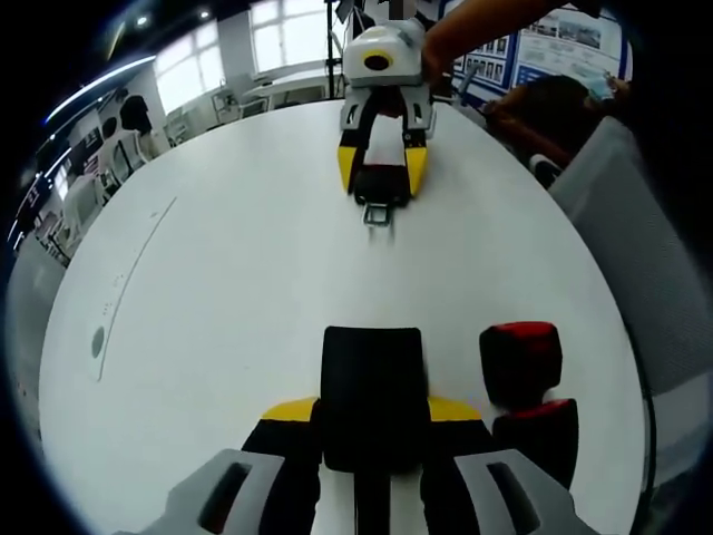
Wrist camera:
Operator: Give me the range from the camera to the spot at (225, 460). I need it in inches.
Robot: 1.9
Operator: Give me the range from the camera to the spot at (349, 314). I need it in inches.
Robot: 6.2
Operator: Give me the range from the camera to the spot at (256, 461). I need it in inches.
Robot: 2.0
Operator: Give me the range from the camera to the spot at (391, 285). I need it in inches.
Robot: 6.6
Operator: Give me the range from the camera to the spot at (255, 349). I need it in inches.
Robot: 5.7
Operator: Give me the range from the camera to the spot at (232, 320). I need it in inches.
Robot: 6.1
